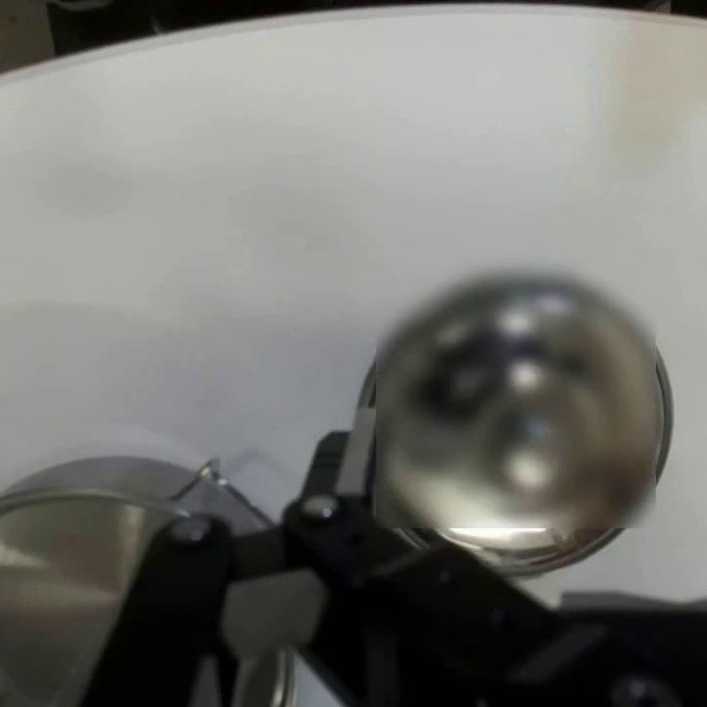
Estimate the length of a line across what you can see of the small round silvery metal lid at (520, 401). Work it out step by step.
Real span ≈ 9.0 cm
Edge pixels: (517, 277), (526, 574)
Span in the image = √((526 - 517)² + (574 - 277)²) = 297 px
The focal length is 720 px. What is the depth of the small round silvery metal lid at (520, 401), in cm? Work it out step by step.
Depth = focal length · real span / span in the image = 720 · 9.0 / 297 = 21.8 cm
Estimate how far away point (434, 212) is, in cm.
19.8
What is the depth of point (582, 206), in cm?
20.3
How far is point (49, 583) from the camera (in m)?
0.186
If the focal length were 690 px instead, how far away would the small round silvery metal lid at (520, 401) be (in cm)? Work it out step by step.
Depth = focal length · real span / span in the image = 690 · 9.0 / 297 = 20.9 cm
